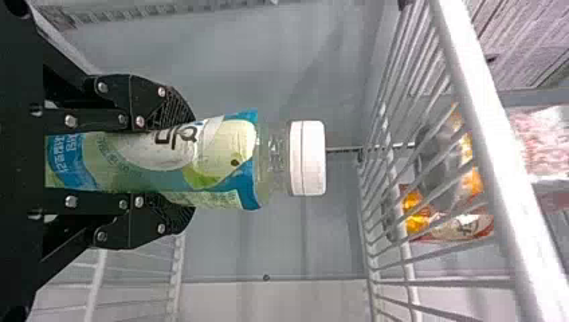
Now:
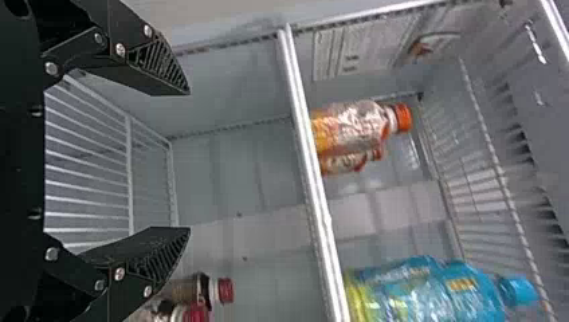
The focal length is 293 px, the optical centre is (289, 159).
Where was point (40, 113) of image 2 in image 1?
on the gripper
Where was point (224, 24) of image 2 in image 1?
out of view
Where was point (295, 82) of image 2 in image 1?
[460, 35]
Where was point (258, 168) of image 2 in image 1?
[302, 213]
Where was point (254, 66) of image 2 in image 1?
[335, 51]
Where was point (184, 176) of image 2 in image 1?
[202, 210]
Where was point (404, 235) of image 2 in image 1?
out of view
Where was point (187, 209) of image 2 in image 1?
[197, 257]
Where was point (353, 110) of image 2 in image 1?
[547, 121]
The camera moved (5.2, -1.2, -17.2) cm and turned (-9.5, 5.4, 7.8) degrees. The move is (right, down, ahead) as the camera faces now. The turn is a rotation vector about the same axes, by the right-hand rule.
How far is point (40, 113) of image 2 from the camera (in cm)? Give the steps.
Match in image 1: it moves with the camera, so can't triangulate
Depth ~ 7.8 cm
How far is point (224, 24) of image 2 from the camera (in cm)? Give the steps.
Match in image 1: out of view, so can't triangulate
Depth ~ 33.6 cm
